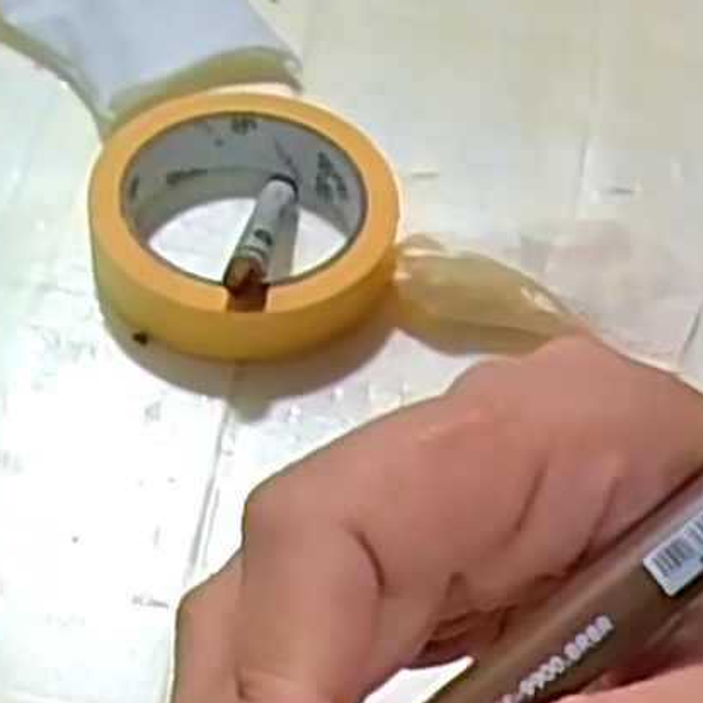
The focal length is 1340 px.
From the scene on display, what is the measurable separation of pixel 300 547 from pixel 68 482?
255mm

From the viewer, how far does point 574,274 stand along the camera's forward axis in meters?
0.448

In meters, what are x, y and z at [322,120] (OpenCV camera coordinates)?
(-0.010, -0.080, 0.465)

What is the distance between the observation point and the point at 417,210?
47.7cm

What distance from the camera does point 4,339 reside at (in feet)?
1.392

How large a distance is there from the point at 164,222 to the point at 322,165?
0.060 metres

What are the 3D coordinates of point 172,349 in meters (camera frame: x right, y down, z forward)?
(-0.057, 0.000, 0.428)

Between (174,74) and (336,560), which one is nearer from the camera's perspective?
(336,560)

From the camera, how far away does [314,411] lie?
1.369 ft

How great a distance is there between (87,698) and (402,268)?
17.0 cm

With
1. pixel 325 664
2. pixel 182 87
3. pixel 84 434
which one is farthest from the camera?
pixel 182 87

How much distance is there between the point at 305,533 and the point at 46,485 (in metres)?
0.256

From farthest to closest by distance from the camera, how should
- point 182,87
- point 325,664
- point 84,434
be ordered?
1. point 182,87
2. point 84,434
3. point 325,664

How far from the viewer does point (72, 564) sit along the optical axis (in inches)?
14.70

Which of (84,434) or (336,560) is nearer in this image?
(336,560)

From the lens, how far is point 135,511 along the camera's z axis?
384 mm

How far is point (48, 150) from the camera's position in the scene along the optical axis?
482mm

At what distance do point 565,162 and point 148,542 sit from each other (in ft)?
0.732

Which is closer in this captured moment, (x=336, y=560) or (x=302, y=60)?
(x=336, y=560)

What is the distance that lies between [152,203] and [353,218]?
73 millimetres

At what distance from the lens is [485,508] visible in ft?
0.509

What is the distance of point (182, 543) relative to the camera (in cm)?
37.8

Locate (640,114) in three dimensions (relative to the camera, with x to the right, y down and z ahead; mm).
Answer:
(111, -90, 518)
